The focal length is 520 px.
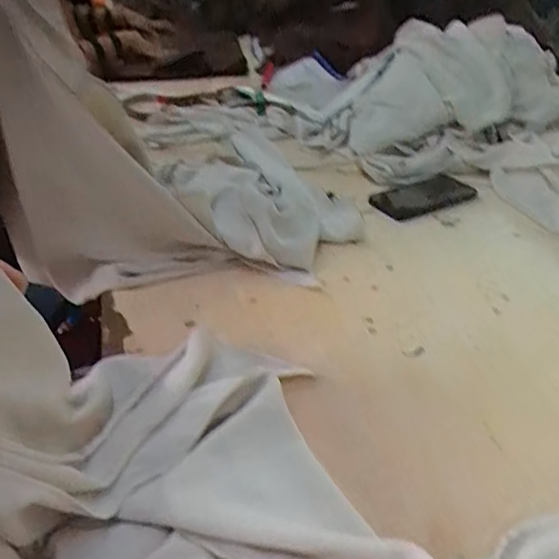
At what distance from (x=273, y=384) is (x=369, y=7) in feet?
3.479

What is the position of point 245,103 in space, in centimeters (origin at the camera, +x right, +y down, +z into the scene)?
(-6.5, -33.6, 98.6)

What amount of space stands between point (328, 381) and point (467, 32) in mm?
748

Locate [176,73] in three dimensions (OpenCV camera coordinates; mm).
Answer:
(-219, -436, 1092)

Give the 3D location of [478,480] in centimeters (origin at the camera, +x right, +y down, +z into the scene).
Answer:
(15.0, 15.2, 38.9)

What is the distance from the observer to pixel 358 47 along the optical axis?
1180 mm

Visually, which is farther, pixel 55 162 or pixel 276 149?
pixel 276 149

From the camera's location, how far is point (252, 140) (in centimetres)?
87.7

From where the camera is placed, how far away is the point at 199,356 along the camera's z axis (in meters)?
0.478

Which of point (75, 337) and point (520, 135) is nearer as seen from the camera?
point (75, 337)

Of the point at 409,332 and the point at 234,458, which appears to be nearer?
the point at 234,458

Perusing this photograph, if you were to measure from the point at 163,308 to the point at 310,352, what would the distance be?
180 mm

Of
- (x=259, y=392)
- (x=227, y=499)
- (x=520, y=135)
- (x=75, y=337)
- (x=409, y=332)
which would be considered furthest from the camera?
(x=520, y=135)

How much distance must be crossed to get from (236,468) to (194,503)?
39mm

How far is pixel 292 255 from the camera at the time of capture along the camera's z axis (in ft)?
1.930

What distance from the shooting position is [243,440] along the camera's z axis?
0.399m

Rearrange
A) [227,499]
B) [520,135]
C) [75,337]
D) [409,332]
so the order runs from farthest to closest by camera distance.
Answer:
[520,135] > [75,337] > [409,332] > [227,499]

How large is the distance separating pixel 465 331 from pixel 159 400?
311mm

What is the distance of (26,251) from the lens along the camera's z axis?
32.66 inches

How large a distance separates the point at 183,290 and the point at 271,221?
12.8cm

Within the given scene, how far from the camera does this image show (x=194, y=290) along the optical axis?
58.1 centimetres

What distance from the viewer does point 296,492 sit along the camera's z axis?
1.201 feet

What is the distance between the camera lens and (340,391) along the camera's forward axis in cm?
45.9
